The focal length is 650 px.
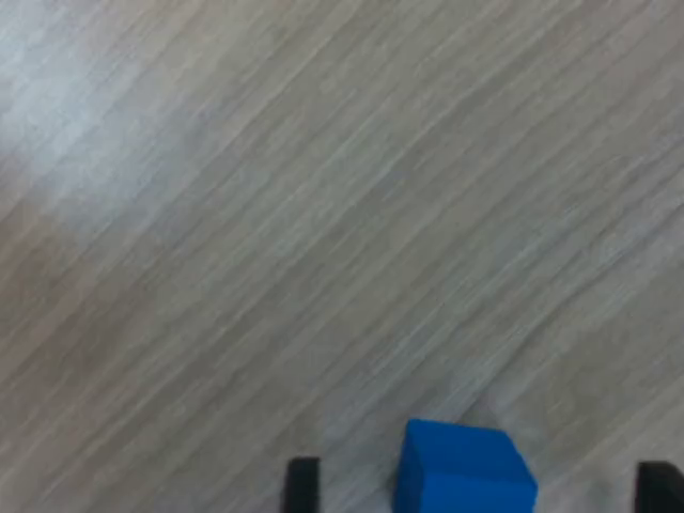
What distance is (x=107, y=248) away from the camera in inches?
5.91

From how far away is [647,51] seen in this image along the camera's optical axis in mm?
148

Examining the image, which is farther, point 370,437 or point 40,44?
point 370,437

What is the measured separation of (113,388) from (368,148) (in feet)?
0.272

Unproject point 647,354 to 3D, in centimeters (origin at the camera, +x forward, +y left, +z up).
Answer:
(16.3, -7.6, -2.4)

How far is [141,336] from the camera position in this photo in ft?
0.508

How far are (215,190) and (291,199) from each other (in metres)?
0.017

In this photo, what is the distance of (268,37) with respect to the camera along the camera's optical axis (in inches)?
5.61

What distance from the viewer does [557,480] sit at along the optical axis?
16.9 centimetres

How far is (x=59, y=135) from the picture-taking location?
0.144m

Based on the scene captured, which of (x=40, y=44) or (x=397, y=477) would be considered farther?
(x=397, y=477)

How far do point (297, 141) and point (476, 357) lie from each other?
0.068 metres

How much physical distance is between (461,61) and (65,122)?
0.088 meters

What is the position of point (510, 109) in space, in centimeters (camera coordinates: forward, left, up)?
(14.9, -3.8, 3.4)

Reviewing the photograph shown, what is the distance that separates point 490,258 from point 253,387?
0.065m

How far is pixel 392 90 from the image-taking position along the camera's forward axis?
5.76 inches

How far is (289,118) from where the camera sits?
0.146 m

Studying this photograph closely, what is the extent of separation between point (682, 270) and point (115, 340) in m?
0.136

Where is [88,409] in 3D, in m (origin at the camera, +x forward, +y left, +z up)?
(0.158, 0.060, -0.036)

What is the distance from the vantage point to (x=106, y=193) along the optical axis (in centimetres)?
14.8

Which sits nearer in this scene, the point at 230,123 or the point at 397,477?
the point at 230,123
